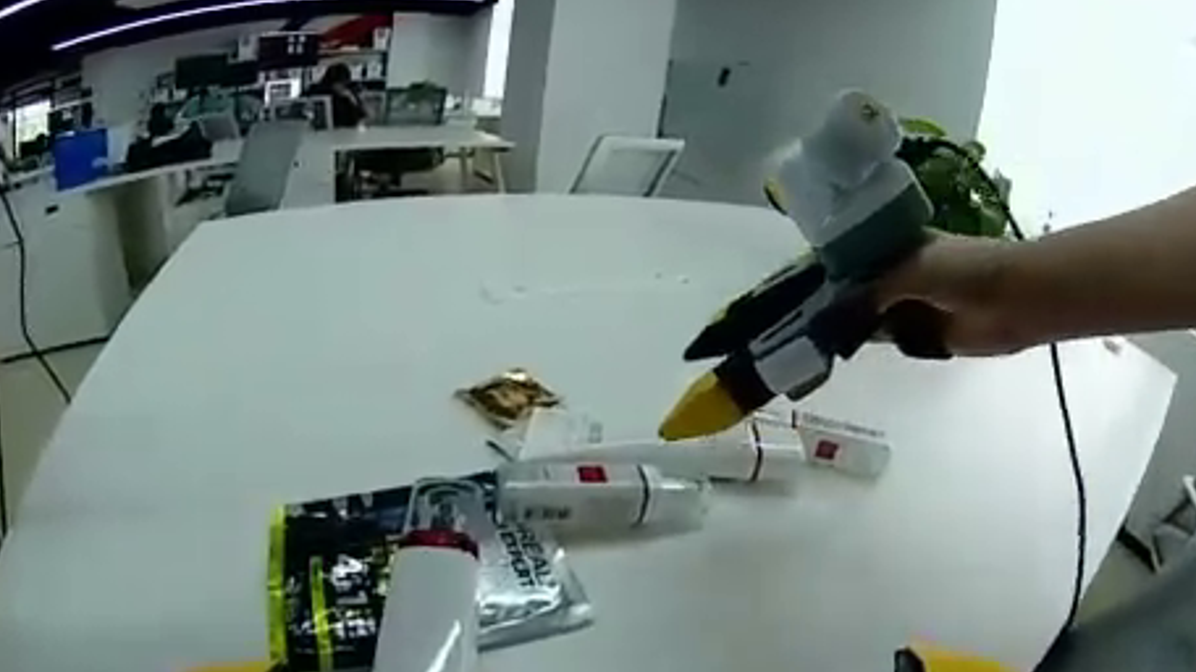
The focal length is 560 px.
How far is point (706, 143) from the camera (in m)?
3.353
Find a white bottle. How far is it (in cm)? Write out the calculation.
Location: (565, 494)
Edges: (499, 497), (706, 497)
Apparent size = 706 − 499 = 207 px
Physical size ≈ 11.8 cm
Depth = focal length × physical size / apparent size = 560 × 11.8 / 207 = 31.9 cm
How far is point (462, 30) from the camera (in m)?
5.430
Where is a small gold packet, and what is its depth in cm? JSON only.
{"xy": [512, 395], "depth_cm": 43.1}
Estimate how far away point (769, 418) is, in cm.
39.4
